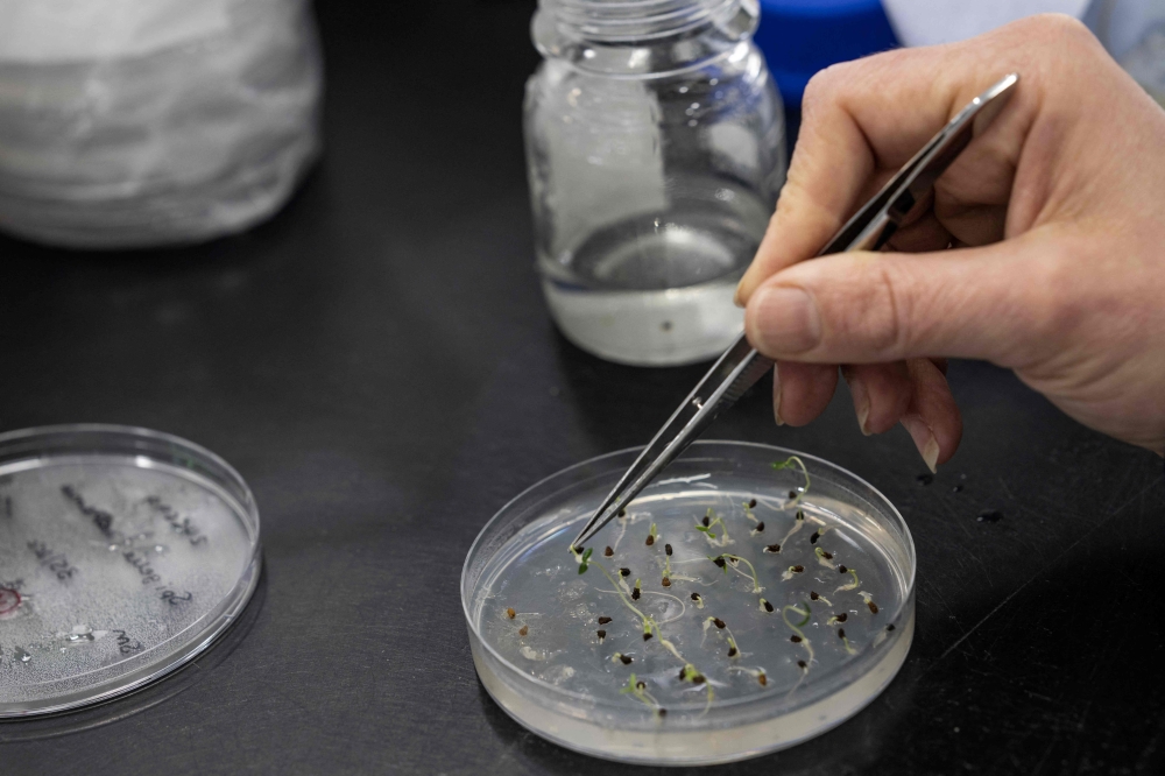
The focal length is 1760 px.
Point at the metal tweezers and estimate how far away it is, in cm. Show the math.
Location: (847, 238)
Edges: (571, 545), (1015, 73)
Size in the image = sqrt((1015 - 571)^2 + (545 - 73)^2) = 648 px
Actual size ≈ 12.6 cm
Depth = focal length * actual size / size in the image = 1760 * 12.6 / 648 = 34.2 cm
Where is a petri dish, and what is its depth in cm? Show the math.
Location: (713, 582)
Edges: (468, 630), (912, 582)
Size in the image = sqrt((912 - 468)^2 + (630 - 582)^2) = 447 px
Actual size ≈ 9.1 cm
Depth = focal length * actual size / size in the image = 1760 * 9.1 / 447 = 35.8 cm
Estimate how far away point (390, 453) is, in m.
0.429
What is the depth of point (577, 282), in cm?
44.2
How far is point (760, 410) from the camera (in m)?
0.425
